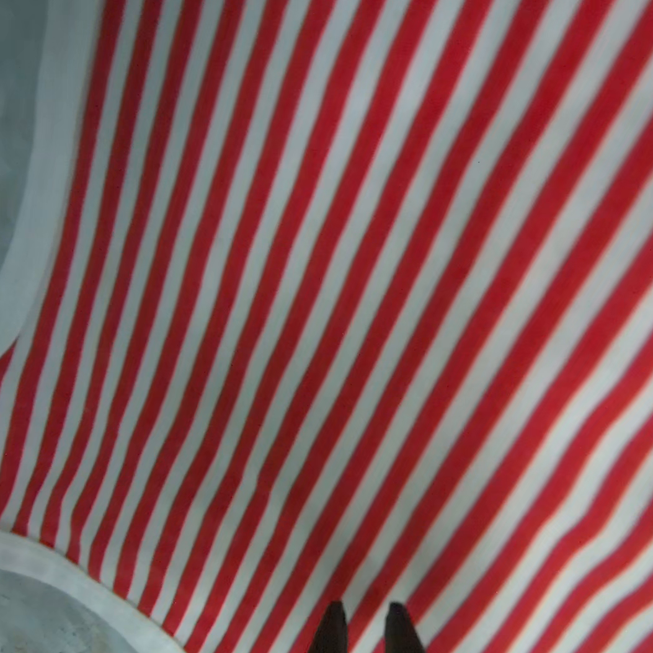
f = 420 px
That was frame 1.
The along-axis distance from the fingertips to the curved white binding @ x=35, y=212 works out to 60 millimeters.
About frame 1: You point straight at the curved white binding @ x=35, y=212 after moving 88 millimeters left and 75 millimeters up.
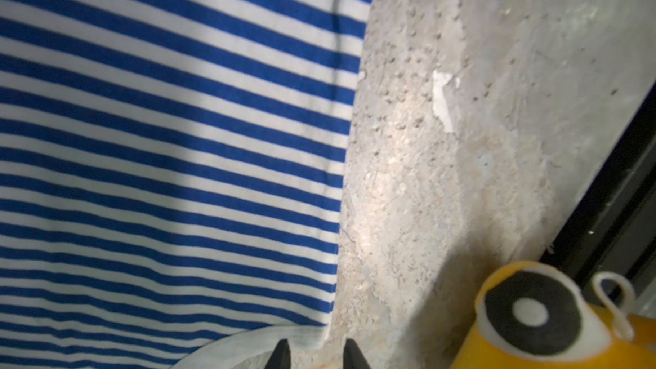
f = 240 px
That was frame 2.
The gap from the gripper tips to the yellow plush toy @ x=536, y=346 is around 86 millimeters.
